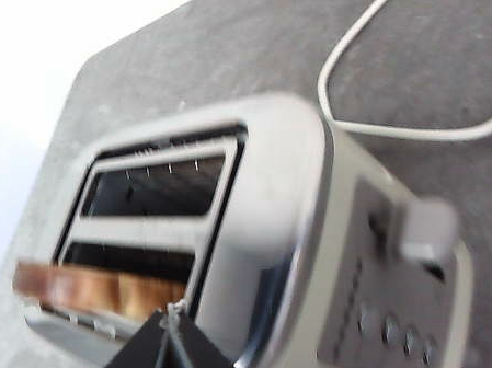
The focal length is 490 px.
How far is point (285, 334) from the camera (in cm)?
19.4
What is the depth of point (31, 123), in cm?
120.7
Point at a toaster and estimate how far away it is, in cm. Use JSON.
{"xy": [328, 276], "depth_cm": 20.4}
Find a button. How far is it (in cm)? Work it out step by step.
Pixel: (391, 328)
Edge pixels: (391, 314), (391, 345)
Apparent span = 345 - 314 = 31 px
Real span ~ 1.5 cm
Depth = focal length * real span / apparent span = 490 * 1.5 / 31 = 23.7 cm
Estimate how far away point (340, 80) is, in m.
0.466
